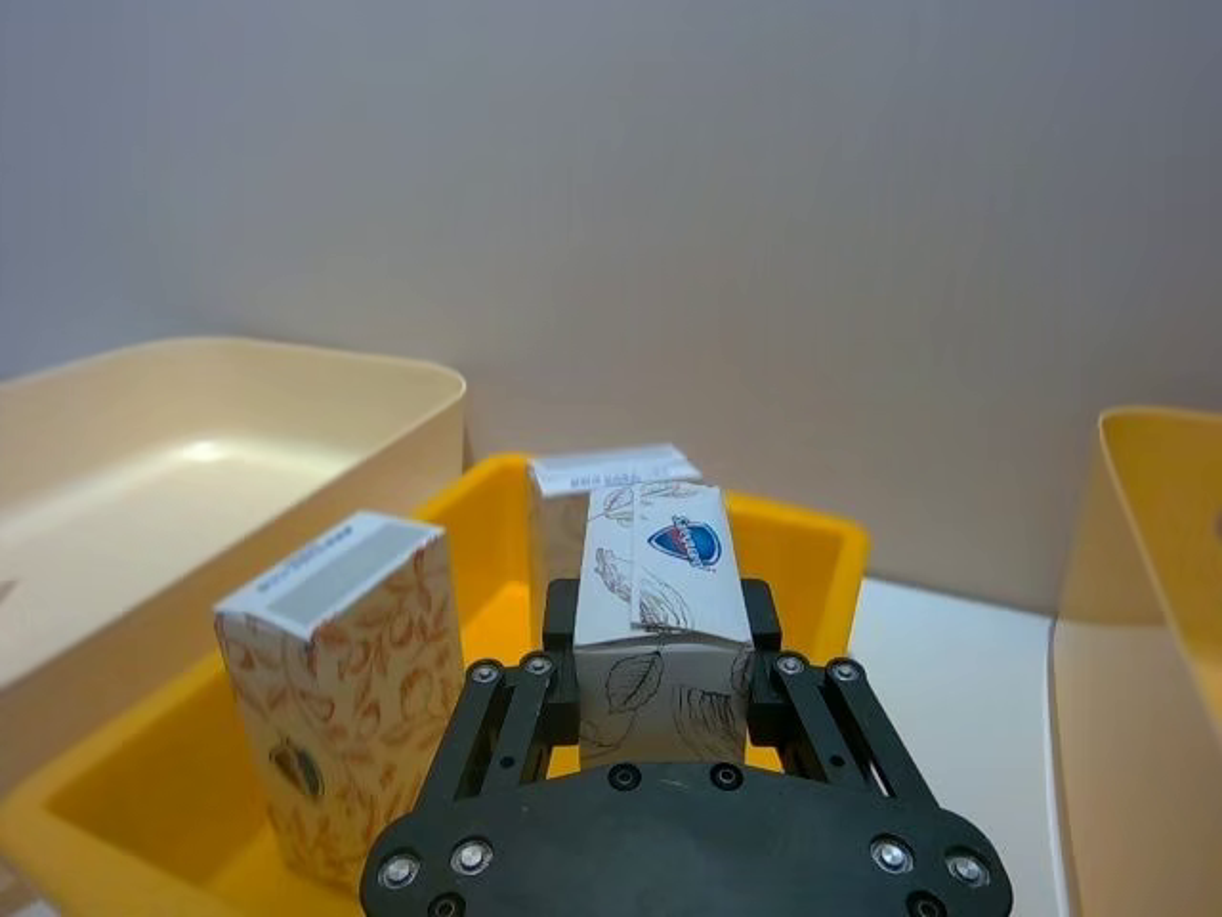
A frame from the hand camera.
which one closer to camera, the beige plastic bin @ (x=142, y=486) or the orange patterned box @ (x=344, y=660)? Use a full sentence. In the comparison between the beige plastic bin @ (x=142, y=486) and the orange patterned box @ (x=344, y=660), the closer to the camera is the orange patterned box.
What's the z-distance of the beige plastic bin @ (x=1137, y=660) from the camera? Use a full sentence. Along the camera's viewing axis, the beige plastic bin @ (x=1137, y=660) is 0.20 meters out.
